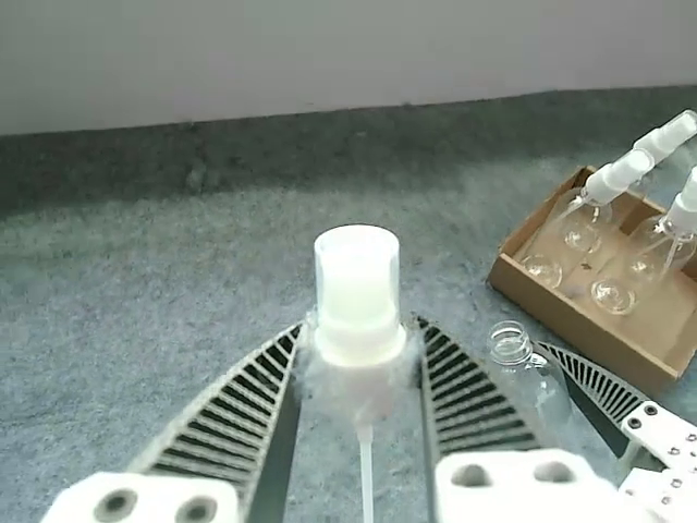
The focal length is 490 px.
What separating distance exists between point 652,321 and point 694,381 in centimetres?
5.5

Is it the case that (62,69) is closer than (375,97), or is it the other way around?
(62,69)

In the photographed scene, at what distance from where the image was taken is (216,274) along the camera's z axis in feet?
1.36

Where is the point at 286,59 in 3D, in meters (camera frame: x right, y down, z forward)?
(-0.060, -0.198, 0.487)

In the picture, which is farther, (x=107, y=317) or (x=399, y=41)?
(x=399, y=41)

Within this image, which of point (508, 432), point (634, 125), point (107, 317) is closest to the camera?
point (508, 432)

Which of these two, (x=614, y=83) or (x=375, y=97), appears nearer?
(x=375, y=97)

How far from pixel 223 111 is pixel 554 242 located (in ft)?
1.17

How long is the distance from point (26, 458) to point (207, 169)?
28.1 centimetres

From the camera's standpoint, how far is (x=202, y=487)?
0.07 m

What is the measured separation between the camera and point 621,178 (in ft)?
1.07

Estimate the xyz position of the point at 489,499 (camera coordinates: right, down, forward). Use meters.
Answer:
(0.020, 0.034, 0.070)

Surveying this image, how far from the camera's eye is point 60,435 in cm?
33.4

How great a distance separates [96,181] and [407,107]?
0.33 m

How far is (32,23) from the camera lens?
410 millimetres

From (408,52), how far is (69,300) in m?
0.39

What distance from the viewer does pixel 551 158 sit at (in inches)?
20.81

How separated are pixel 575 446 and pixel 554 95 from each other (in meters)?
0.41

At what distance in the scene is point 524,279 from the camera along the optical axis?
39.4cm

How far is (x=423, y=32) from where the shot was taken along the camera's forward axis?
19.41 inches

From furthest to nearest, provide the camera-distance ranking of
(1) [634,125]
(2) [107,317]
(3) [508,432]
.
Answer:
(1) [634,125], (2) [107,317], (3) [508,432]

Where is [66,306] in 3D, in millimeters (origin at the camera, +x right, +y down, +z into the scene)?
(-221, 37, 388)

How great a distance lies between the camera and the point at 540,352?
267mm
